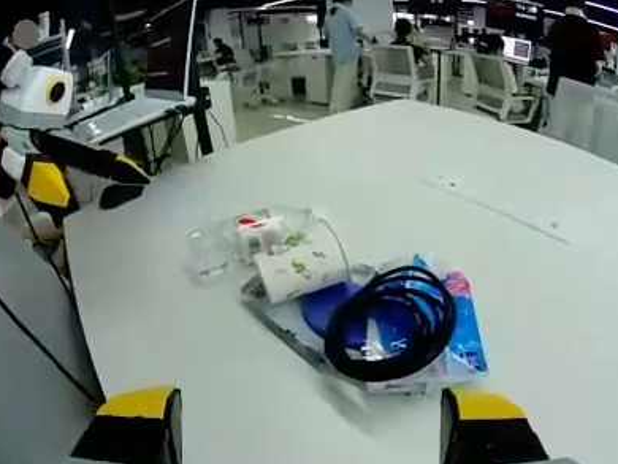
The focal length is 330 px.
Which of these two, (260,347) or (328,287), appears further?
(328,287)

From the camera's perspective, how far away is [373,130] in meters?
0.845

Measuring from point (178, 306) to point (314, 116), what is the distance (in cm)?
383.6

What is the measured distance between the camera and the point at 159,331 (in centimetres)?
32.1

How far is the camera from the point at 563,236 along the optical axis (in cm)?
40.5

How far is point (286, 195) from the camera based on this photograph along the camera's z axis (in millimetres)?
557

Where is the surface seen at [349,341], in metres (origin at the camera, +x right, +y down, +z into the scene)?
(0.036, 0.096, 0.284)

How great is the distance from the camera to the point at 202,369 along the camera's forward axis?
11.03 inches

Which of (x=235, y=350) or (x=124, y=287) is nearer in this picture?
(x=235, y=350)

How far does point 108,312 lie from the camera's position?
0.346 meters

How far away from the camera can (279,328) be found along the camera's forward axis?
1.011ft

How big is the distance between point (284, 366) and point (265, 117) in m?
4.058

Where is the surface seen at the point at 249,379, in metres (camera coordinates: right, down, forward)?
(-0.052, 0.130, 0.272)

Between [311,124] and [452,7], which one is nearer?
[311,124]

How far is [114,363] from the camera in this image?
11.13 inches

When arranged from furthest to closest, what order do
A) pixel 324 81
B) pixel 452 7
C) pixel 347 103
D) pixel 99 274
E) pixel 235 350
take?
pixel 324 81, pixel 347 103, pixel 452 7, pixel 99 274, pixel 235 350

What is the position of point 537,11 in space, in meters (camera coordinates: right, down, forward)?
(2.192, -2.123, 2.099)

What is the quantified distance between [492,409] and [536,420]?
21.4 cm

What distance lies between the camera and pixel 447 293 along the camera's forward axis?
0.807ft

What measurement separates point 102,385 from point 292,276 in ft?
0.734

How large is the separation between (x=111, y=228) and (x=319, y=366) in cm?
44.7

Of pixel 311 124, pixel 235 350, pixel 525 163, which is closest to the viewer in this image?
pixel 235 350

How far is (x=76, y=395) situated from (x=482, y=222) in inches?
22.15
